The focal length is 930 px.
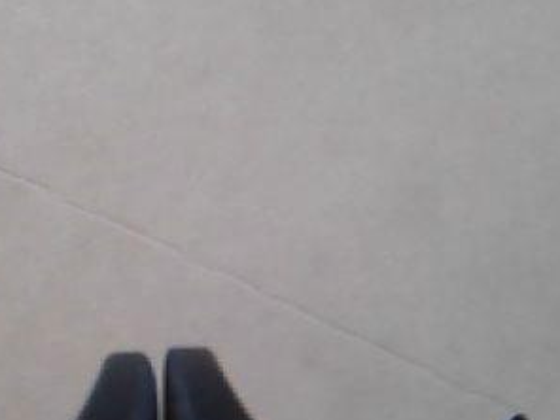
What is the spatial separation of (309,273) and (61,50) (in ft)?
0.318

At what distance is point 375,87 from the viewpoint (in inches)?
10.70

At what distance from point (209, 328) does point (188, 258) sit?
2.0cm

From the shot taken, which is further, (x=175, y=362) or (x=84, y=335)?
(x=84, y=335)

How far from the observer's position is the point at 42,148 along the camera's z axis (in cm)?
25.6

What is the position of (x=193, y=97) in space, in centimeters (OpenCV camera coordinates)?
(-2.4, -3.2, 26.5)

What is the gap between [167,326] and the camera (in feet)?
0.790

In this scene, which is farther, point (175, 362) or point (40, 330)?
point (40, 330)

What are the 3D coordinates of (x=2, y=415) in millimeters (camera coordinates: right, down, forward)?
(-69, 51, 228)

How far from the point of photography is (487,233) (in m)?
0.258

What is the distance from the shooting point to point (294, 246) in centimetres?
25.2

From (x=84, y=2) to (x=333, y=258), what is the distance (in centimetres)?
10.6

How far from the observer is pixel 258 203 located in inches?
10.07

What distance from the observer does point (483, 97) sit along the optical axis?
27.4 cm

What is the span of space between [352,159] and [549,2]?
80 millimetres

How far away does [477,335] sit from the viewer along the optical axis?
248mm

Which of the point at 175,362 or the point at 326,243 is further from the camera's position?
the point at 326,243

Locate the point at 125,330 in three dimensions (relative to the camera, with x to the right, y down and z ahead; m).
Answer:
(-0.040, 0.031, 0.239)

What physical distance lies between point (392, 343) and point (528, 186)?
0.059 metres

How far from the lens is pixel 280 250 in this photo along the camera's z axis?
251mm
